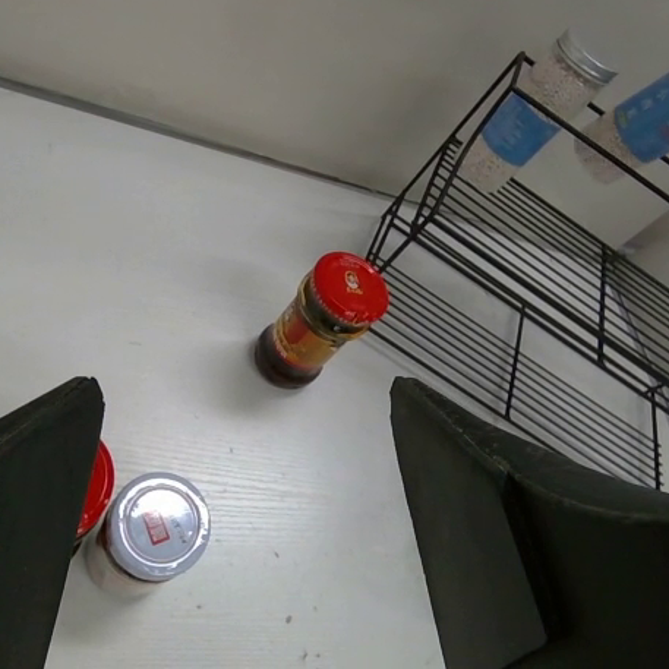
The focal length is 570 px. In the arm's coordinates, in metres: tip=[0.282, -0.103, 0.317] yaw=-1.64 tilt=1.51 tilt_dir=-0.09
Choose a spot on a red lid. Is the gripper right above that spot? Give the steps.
Red lid: at (349, 287)
Where the gripper would land: (83, 592)
Error right in the image ≈ 0.143 m
Error up in the image ≈ 0.202 m
Image right, in the arm's axes = (cos(yaw), sin(yaw)) = (cos(-1.64), sin(-1.64)) = (-0.069, -0.998)
Image up, in the arm's axes = (-sin(yaw), cos(yaw)) = (0.998, -0.069)
Move = error right × image right + error up × image up = 0.143 × (-0.069, -0.998) + 0.202 × (0.998, -0.069) = (0.192, -0.157) m
Target = tip + move = (0.282, -0.103) + (0.192, -0.157) = (0.474, -0.260) m
Length of the move = √(0.192² + (-0.157)²) = 0.248 m
Lined up (within 0.02 m)? 0.248 ≥ 0.02, so no
